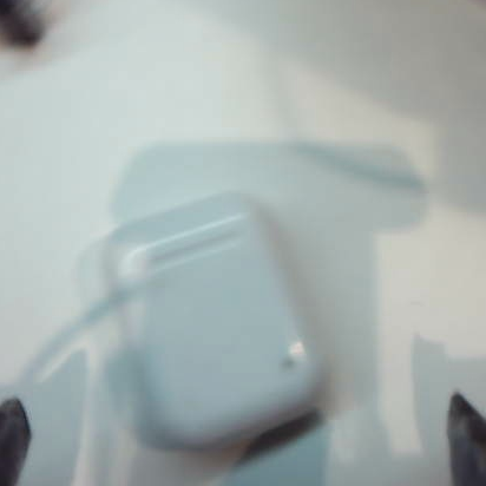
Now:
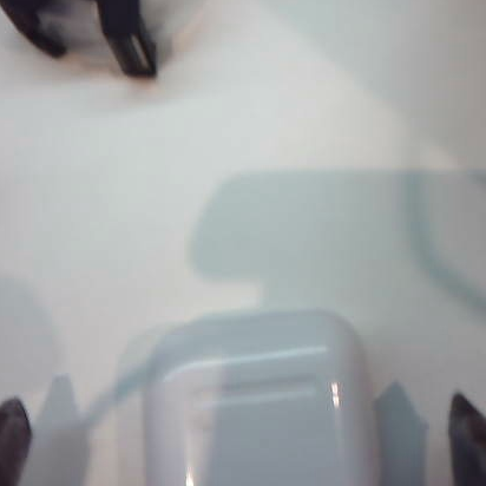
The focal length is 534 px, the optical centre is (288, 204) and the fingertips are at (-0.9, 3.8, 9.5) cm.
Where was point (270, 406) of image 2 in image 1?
[208, 260]
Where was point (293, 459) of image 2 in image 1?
[233, 292]
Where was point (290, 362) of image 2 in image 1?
[216, 228]
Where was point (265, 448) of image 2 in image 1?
[211, 290]
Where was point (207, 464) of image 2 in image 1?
[169, 311]
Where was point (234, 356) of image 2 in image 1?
[170, 236]
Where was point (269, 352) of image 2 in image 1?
[197, 225]
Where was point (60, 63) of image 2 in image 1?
out of view
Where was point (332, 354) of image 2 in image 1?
[246, 217]
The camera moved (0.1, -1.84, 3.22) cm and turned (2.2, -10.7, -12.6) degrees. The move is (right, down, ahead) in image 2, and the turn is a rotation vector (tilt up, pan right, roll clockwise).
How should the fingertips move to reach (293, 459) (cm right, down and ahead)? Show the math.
In image 1: (233, 292)
Lens distortion: small
With the camera's turn undone = (233, 292) rotated by (-2.2, 10.7, 12.6) degrees = (312, 309)
Shift in y = 309 − 459 = -150 px
Pixels from centre = 309 − 204 = 105 px
Depth = (focal length × move down − pixels from centre × move ahead) ÷ shift = (534 × (-1.84) − 105 × 3.22) ÷ (-150) = (-982.56 − 338.1) ÷ (-150) = -1320.66 ÷ (-150) = 8.8 cm
Right of the camera = (x − centre x) × depth ÷ focal length = (293 − 288) × 8.8 ÷ 534 = 0.1 cm
Down from the camera = (y − centre y) × depth ÷ focal length = (459 − 204) × 8.8 ÷ 534 = 4.2 cm
From the fingertips = (right, down, depth) − fingertips = (0.1, 4.2, 8.8) − (-0.9, 3.8, 9.5) = (1.0, 0.4, -0.7) cm
Between the fingers? yes
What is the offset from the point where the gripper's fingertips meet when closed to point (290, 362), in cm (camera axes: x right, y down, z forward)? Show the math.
In image 1: (216, 228)
Lens distortion: small
With the camera's turn undone = (216, 228) rotated by (-2.2, 10.7, 12.6) degrees = (310, 243)
Shift in y = 243 − 362 = -119 px
Pixels from centre = 243 − 204 = 39 px
Depth = (focal length × move down − pixels from centre × move ahead) ÷ shift = (534 × (-1.84) − 39 × 3.22) ÷ (-119) = (-982.56 − 125.58) ÷ (-119) = -1108.14 ÷ (-119) = 9.3 cm
Right of the camera = (x − centre x) × depth ÷ focal length = (290 − 288) × 9.3 ÷ 534 = 0.0 cm
Down from the camera = (y − centre y) × depth ÷ focal length = (362 − 204) × 9.3 ÷ 534 = 2.8 cm
From the fingertips = (right, down, depth) − fingertips = (0.0, 2.8, 9.3) − (-0.9, 3.8, 9.5) = (0.9, -1.0, -0.2) cm
Between the fingers? maybe
